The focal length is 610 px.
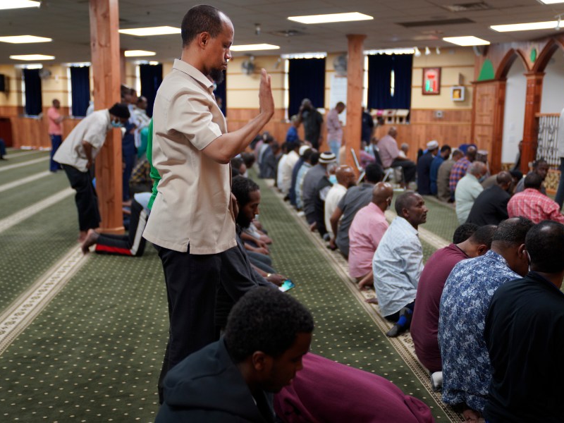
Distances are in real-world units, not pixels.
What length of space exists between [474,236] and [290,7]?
6.12m

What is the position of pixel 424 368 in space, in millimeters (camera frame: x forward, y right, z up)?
(3123, 728, -800)

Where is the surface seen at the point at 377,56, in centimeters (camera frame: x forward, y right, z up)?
(1481, 231, 375)

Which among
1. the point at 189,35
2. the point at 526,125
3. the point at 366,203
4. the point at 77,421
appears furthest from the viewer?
the point at 526,125

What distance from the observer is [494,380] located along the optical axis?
215 cm

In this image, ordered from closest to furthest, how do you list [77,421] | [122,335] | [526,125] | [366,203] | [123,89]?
[77,421] < [122,335] < [366,203] < [123,89] < [526,125]

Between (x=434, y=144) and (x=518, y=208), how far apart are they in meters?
5.43

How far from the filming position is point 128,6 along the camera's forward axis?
8.38 metres

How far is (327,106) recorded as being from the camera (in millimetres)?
15818

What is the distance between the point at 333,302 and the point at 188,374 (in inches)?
119

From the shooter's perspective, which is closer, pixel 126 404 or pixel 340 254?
pixel 126 404

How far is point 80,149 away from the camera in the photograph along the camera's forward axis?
5.58 meters

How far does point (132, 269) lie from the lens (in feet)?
16.9

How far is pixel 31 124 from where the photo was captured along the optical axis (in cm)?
1955

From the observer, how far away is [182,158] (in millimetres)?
1880

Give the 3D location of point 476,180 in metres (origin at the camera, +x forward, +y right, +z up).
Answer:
(6.53, 2.08, 0.33)

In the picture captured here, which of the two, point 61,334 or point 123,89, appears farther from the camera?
point 123,89

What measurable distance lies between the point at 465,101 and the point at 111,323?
11691mm

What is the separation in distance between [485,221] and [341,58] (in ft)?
34.7

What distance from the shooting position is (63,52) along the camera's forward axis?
578 inches

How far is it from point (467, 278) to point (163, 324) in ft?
6.67

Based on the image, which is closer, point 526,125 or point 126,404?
point 126,404

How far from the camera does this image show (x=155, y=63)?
17.6 meters
